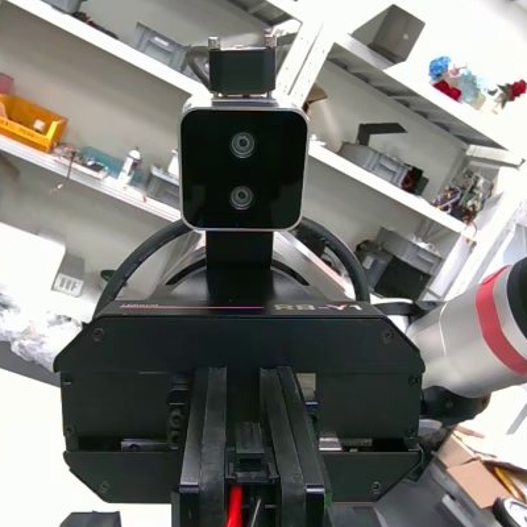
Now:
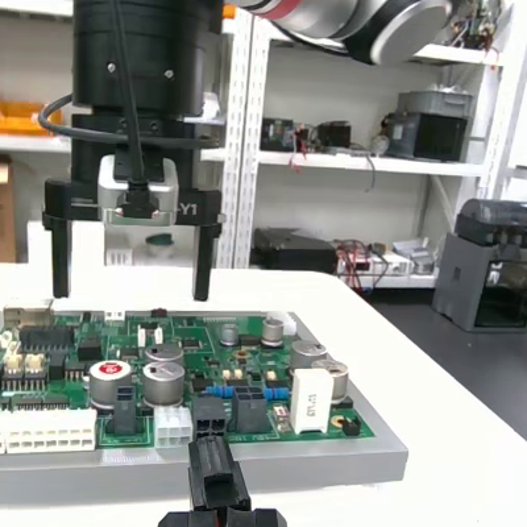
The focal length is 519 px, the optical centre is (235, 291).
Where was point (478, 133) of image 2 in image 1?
[436, 291]
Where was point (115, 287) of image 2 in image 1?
[44, 426]
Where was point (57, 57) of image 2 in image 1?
[82, 76]
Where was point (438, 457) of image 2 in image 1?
out of view
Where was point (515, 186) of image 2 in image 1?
hidden
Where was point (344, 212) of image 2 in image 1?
hidden
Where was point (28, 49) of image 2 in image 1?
[57, 58]
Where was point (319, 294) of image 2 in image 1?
hidden
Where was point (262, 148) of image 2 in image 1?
hidden
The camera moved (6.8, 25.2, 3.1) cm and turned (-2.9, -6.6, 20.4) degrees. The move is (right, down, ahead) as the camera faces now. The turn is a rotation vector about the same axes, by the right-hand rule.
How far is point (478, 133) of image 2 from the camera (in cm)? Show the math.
Same point in image 1: (436, 291)
Lens distortion: small
Corrected for the turn = (436, 291) rotated by (2.9, 6.6, -20.4) degrees = (490, 179)
Shift in y = 179 - 133 = 46 px
Pixels from centre = 179 - 291 = -112 px
Depth = (focal length × move down - pixels from centre × move ahead) / shift = (519 × 25.2 - (-112) × 3.1) / 46 = (13078.8 - (-347.2)) / 46 = 13426 / 46 = 291.9 cm
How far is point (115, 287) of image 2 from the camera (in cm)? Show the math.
Same point in image 1: (44, 426)
Lens distortion: small
Corrected for the turn = (44, 426) rotated by (2.9, 6.6, -20.4) degrees = (162, 440)
Shift in y = 440 - 287 = 153 px
Pixels from centre = 440 - 291 = 149 px
Depth = (focal length × move down - pixels from centre × move ahead) / shift = (519 × 25.2 - 149 × 3.1) / 153 = (13078.8 - 461.9) / 153 = 12616.9 / 153 = 82.5 cm
